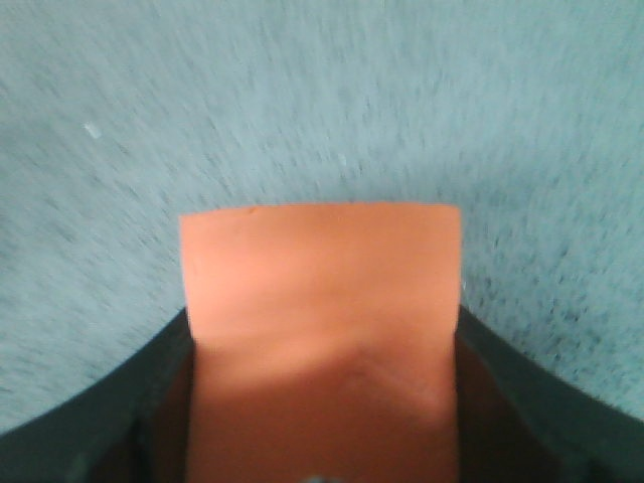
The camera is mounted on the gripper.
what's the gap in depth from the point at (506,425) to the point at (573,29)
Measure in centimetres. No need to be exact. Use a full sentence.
The depth gap between the point at (506,425) and the farther point at (573,29) is 20 cm.
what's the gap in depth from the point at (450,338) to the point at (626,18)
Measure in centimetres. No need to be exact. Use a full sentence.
The depth gap between the point at (450,338) and the farther point at (626,18) is 18 cm.
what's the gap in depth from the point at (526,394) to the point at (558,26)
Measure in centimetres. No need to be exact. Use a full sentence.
The depth gap between the point at (526,394) and the farther point at (558,26) is 20 cm.
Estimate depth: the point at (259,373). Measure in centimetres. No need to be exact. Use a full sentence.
The point at (259,373) lies at roughly 9 cm from the camera.
